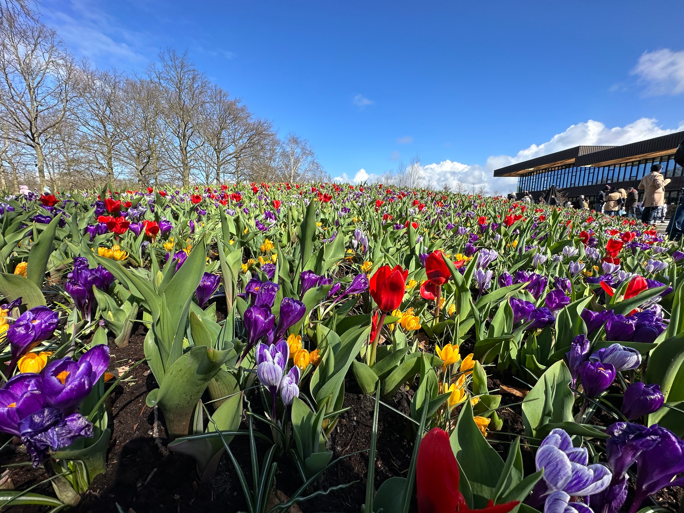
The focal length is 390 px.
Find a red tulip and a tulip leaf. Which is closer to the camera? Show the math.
Red tulip: pixel (388, 287), depth ≈ 44.0 cm
Tulip leaf: pixel (475, 458), depth ≈ 31.7 cm
Depths: 31.7 < 44.0
Answer: tulip leaf
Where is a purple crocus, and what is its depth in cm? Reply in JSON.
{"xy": [569, 468], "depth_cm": 26.2}
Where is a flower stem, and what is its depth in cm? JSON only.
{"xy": [376, 338], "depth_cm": 50.1}
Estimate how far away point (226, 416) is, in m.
0.369
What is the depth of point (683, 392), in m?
0.423
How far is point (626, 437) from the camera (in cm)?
29.0
